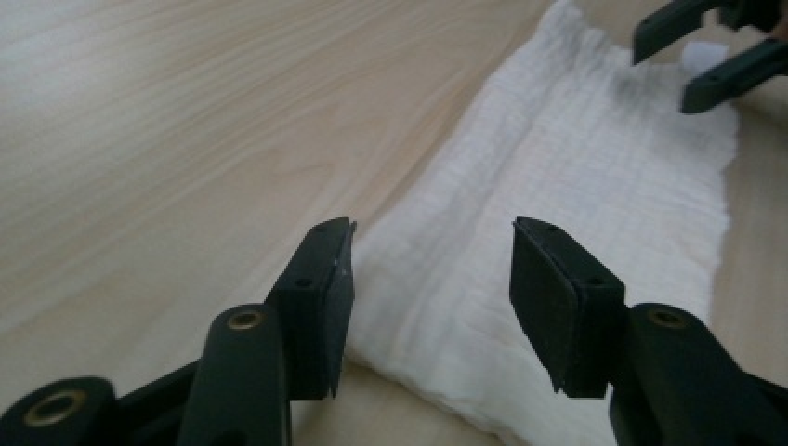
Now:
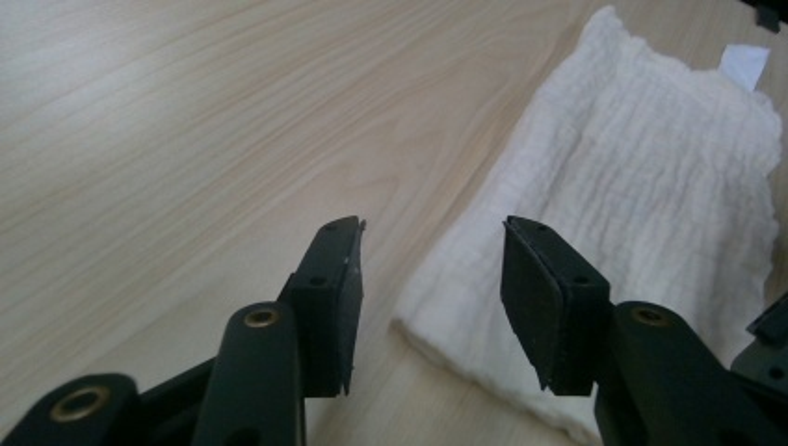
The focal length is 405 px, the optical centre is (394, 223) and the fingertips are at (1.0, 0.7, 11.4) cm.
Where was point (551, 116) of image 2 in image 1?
[499, 102]
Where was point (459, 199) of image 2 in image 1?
[395, 187]
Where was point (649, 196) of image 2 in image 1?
[599, 186]
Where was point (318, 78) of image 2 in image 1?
[255, 59]
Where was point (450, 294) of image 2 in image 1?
[371, 288]
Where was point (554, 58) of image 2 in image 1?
[511, 47]
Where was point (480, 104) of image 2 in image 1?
[428, 90]
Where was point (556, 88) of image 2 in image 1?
[508, 75]
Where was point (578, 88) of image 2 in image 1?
[532, 76]
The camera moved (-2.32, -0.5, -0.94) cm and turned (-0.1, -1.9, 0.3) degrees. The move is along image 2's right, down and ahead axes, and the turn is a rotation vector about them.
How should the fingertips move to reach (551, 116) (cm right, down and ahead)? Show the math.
Same point in image 1: (499, 102)
Lens distortion: small
Corrected for the turn = (499, 102) rotated by (0.1, 1.9, -0.3) degrees = (513, 100)
Disparity in x = 513 - 551 = -38 px
Pixels from centre = 513 - 394 = 119 px
Depth = (focal length * move right - pixels from centre * move ahead) / disparity = (405 * (-2.32) - 119 * (-0.94)) / (-38) = (-939.6 - (-111.86)) / (-38) = -827.74 / (-38) = 21.8 cm
Right of the camera = (x - centre x) * depth / focal length = (551 - 394) * 21.8 / 405 = 8.5 cm
Down from the camera = (y - centre y) * depth / focal length = (116 - 223) * 21.8 / 405 = -5.8 cm
Offset = (right, down, depth) - fingertips = (8.5, -5.8, 21.8) - (1.0, 0.7, 11.4) = (7.5, -6.5, 10.4) cm
Between the fingers? no
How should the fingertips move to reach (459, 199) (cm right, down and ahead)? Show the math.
Same point in image 1: (395, 187)
Lens distortion: small
Corrected for the turn = (395, 187) rotated by (0.1, 1.9, -0.3) degrees = (408, 186)
Disparity in x = 408 - 459 = -51 px
Pixels from centre = 408 - 394 = 14 px
Depth = (focal length * move right - pixels from centre * move ahead) / disparity = (405 * (-2.32) - 14 * (-0.94)) / (-51) = (-939.6 - (-13.16)) / (-51) = -926.44 / (-51) = 18.2 cm
Right of the camera = (x - centre x) * depth / focal length = (459 - 394) * 18.2 / 405 = 2.9 cm
Down from the camera = (y - centre y) * depth / focal length = (199 - 223) * 18.2 / 405 = -1.1 cm
Offset = (right, down, depth) - fingertips = (2.9, -1.1, 18.2) - (1.0, 0.7, 11.4) = (1.9, -1.8, 6.8) cm
Between the fingers? no
